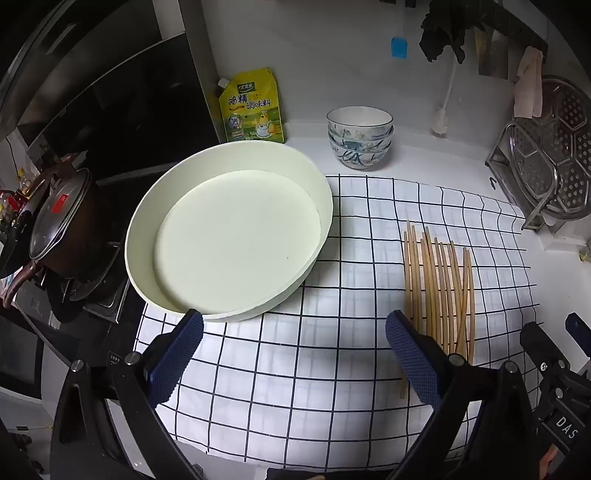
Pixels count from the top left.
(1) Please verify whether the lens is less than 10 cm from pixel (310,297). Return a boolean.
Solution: false
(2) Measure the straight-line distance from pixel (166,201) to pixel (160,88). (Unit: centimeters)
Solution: 22.7 cm or so.
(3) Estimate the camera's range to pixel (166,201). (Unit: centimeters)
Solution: Pixel (166,201) sits about 33.5 cm away.
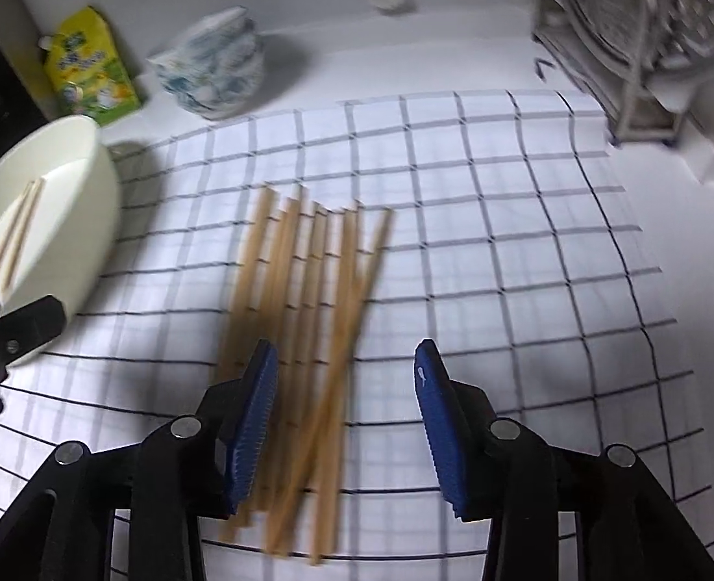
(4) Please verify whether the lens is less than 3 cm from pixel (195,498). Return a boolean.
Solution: false
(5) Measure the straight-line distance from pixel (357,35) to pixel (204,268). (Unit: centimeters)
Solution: 33.8 cm or so.
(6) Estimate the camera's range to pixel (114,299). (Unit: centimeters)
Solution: Pixel (114,299) sits about 28.9 cm away.
